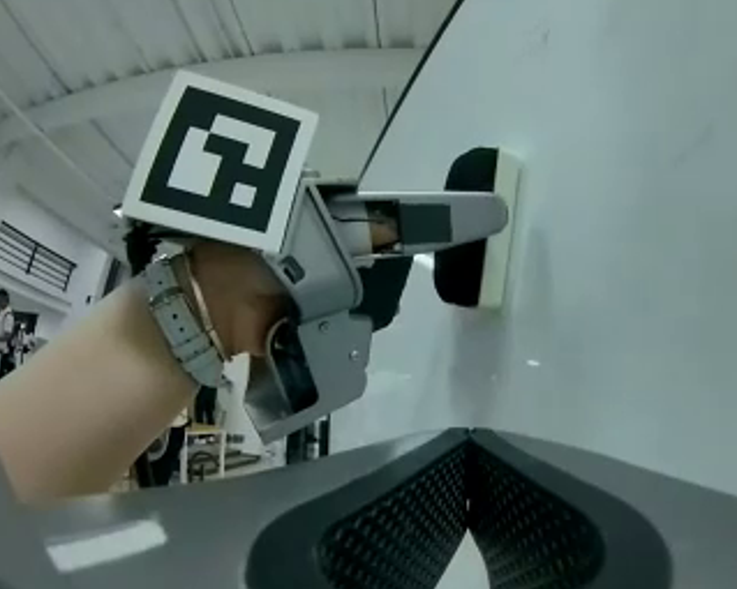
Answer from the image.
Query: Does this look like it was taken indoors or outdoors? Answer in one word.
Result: Indoors
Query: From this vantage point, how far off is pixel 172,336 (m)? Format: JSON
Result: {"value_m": 0.151}
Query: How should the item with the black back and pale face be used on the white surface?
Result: Grip it by its black back and keep the pale face flat against the surface while wiping.
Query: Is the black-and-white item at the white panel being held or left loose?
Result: Held by a gripper
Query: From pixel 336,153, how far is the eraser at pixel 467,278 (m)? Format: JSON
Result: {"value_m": 2.276}
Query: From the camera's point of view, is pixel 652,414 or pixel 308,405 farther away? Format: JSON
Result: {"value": "pixel 308,405"}
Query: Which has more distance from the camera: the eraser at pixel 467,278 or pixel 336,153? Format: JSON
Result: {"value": "pixel 336,153"}
